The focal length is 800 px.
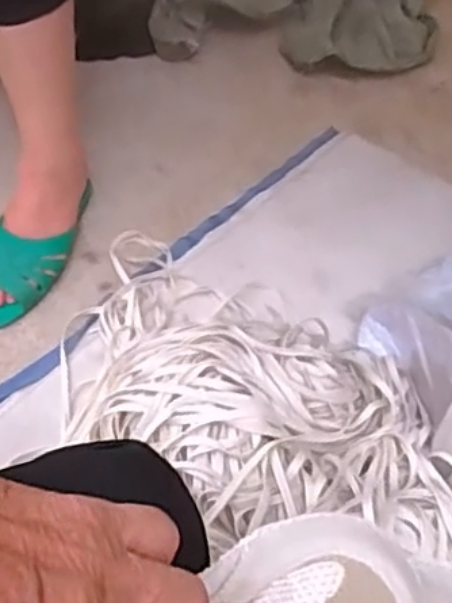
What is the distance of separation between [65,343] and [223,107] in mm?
427

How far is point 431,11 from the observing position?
1220 millimetres

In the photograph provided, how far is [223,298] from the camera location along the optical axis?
919 mm

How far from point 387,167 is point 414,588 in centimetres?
77.7

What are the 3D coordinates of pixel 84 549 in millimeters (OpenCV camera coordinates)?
(-47, 81, 262)

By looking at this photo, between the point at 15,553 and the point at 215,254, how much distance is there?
2.395 feet

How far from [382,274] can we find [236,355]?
263 mm

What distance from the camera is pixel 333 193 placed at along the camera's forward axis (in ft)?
3.417

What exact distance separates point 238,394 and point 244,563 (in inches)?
13.73

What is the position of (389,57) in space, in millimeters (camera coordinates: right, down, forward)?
(228, -347, 1166)

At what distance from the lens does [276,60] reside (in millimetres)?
1150

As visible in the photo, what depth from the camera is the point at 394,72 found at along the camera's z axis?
115.9 cm

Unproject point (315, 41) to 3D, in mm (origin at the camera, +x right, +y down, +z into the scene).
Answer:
(121, -359, 1120)

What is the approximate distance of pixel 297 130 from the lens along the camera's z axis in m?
1.100

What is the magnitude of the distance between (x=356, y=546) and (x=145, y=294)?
594 millimetres

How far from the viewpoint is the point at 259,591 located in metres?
0.352

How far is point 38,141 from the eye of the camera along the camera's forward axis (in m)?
0.886

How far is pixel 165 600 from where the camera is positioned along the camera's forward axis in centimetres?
27.3
